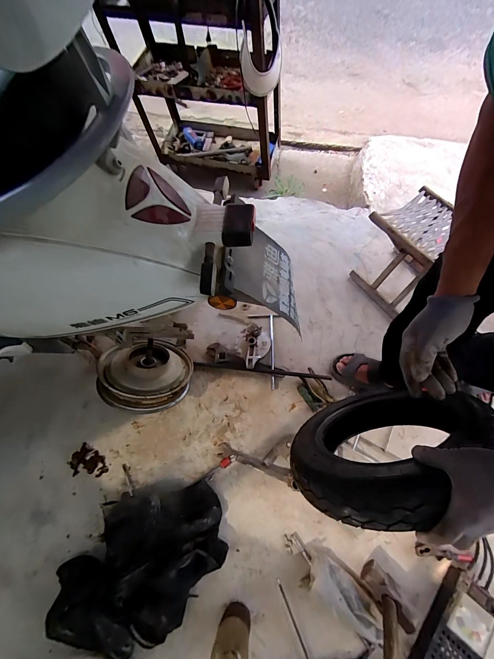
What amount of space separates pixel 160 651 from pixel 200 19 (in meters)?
1.976

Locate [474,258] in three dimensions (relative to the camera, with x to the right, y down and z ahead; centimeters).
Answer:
(30.3, -9.5, 34.8)

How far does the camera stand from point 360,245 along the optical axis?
1.173 metres

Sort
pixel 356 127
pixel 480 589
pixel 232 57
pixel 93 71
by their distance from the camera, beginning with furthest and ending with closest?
pixel 356 127 → pixel 232 57 → pixel 480 589 → pixel 93 71

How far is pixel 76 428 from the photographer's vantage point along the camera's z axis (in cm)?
103.4

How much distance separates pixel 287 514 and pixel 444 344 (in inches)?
27.54

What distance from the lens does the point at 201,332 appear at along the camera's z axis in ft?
3.631

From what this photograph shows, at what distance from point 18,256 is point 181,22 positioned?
1282 mm

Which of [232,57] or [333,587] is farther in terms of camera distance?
[232,57]

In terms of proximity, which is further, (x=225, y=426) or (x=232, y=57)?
(x=232, y=57)

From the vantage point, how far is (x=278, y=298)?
2.308ft

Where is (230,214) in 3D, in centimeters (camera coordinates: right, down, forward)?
(-2.4, -22.0, 55.2)

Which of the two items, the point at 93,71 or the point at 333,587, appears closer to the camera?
the point at 93,71

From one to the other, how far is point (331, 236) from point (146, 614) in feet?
4.349

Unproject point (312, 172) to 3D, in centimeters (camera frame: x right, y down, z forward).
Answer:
(40.8, -95.5, 169.8)

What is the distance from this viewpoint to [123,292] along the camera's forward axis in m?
0.545

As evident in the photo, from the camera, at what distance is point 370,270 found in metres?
1.128

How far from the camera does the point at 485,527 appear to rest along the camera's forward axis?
1.043 ft

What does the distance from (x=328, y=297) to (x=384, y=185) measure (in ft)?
2.551

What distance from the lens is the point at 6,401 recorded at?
1055 mm

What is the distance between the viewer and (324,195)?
1.616 metres

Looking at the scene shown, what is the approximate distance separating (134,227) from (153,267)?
7.0 centimetres

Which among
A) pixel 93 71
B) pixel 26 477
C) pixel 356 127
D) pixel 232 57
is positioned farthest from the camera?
pixel 356 127
